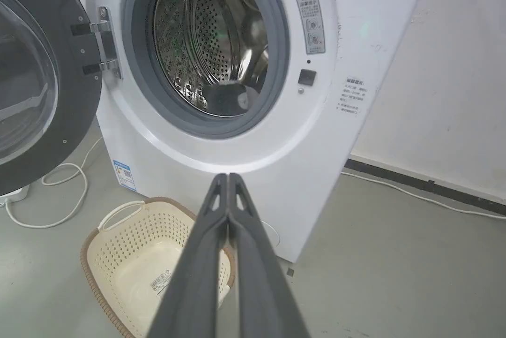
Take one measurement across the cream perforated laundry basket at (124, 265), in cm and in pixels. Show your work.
True size ≈ 25.9 cm
Opposite edges: (105, 312), (154, 198)
Size in the image = √((154 - 105)² + (312 - 198)²) = 124 px
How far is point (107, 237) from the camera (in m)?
0.529
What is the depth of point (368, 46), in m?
0.276
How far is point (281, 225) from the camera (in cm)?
53.1
